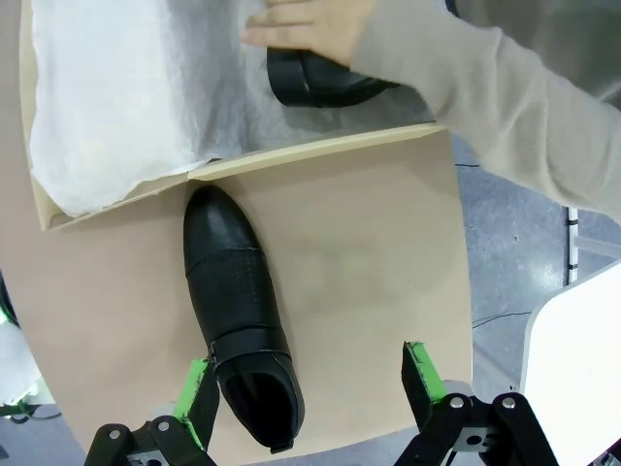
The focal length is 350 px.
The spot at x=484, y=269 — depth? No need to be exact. About 55 inches
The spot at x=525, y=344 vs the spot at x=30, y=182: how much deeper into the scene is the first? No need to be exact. About 5 inches
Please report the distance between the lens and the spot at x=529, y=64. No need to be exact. About 7 inches
